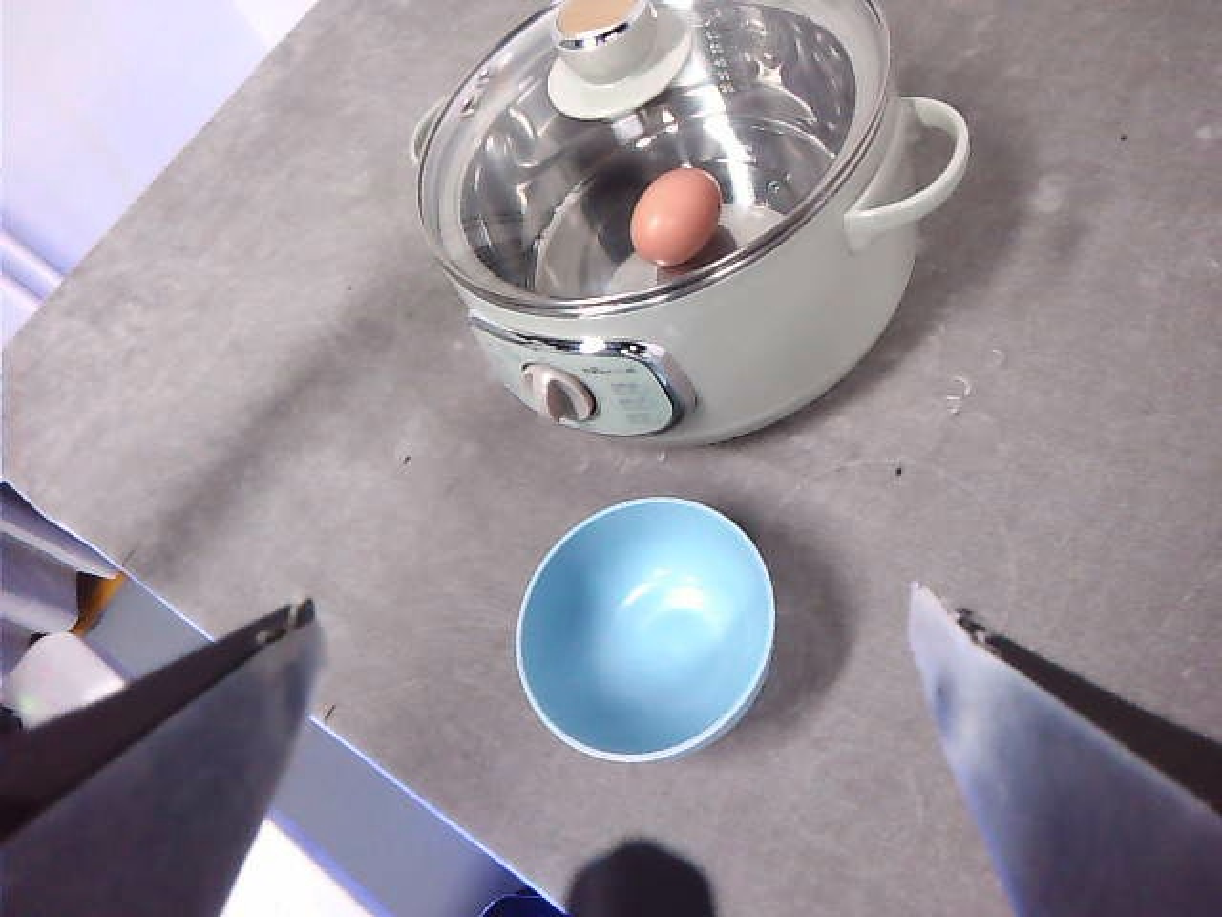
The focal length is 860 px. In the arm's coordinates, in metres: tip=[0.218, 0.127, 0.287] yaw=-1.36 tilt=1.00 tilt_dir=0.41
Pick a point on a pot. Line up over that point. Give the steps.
Pot: at (604, 94)
Spot straight below the gripper: (819, 891)
Gap right in the picture ≈ -0.041 m
Gap up in the picture ≈ 0.306 m
Picture right, in the arm's axes = (cos(yaw), sin(yaw)) = (cos(-1.36), sin(-1.36)) = (0.209, -0.978)
Picture up, in the arm's axes = (-sin(yaw), cos(yaw)) = (0.978, 0.209)
Move = gap right × picture right + gap up × picture up = -0.041 × (0.209, -0.978) + 0.306 × (0.978, 0.209) = (0.291, 0.104) m
Target = tip + move = (0.218, 0.127) + (0.291, 0.104) = (0.509, 0.231) m
Length of the move = √(0.291² + 0.104²) = 0.309 m
Already lined up (within 0.02 m)? 0.309 ≥ 0.02, so no
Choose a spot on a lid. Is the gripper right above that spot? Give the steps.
Lid: at (753, 94)
Spot straight below the gripper: (819, 891)
Gap right in the picture ≈ 0.021 m, ignoring height (the point only appears left of the landing spot because of the viewpoint)
Gap up in the picture ≈ 0.391 m
Picture right, in the arm's axes = (cos(yaw), sin(yaw)) = (cos(-1.36), sin(-1.36)) = (0.209, -0.978)
Picture up, in the arm's axes = (-sin(yaw), cos(yaw)) = (0.978, 0.209)
Move = gap right × picture right + gap up × picture up = 0.021 × (0.209, -0.978) + 0.391 × (0.978, 0.209) = (0.387, 0.061) m
Target = tip + move = (0.218, 0.127) + (0.387, 0.061) = (0.605, 0.188) m
Length of the move = √(0.387² + 0.061²) = 0.392 m
Lined up (within 0.02 m)? 0.392 ≥ 0.02, so no
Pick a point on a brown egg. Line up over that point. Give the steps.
Brown egg: at (676, 211)
Spot straight below the gripper: (819, 891)
Gap right in the picture ≈ -0.025 m
Gap up in the picture ≈ 0.308 m
Picture right, in the arm's axes = (cos(yaw), sin(yaw)) = (cos(-1.36), sin(-1.36)) = (0.209, -0.978)
Picture up, in the arm's axes = (-sin(yaw), cos(yaw)) = (0.978, 0.209)
Move = gap right × picture right + gap up × picture up = -0.025 × (0.209, -0.978) + 0.308 × (0.978, 0.209) = (0.296, 0.089) m
Target = tip + move = (0.218, 0.127) + (0.296, 0.089) = (0.514, 0.216) m
Length of the move = √(0.296² + 0.089²) = 0.309 m
Already lined up (within 0.02 m)? 0.309 ≥ 0.02, so no
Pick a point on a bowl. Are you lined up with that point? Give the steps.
Bowl: at (646, 621)
Spot straight below the gripper: (819, 891)
Gap right in the picture ≈ -0.068 m
Gap up in the picture ≈ 0.119 m
Picture right, in the arm's axes = (cos(yaw), sin(yaw)) = (cos(-1.36), sin(-1.36)) = (0.209, -0.978)
Picture up, in the arm's axes = (-sin(yaw), cos(yaw)) = (0.978, 0.209)
Move = gap right × picture right + gap up × picture up = -0.068 × (0.209, -0.978) + 0.119 × (0.978, 0.209) = (0.102, 0.091) m
Target = tip + move = (0.218, 0.127) + (0.102, 0.091) = (0.320, 0.218) m
Length of the move = √(0.102² + 0.091²) = 0.137 m
Lined up (within 0.02 m)? 0.137 ≥ 0.02, so no
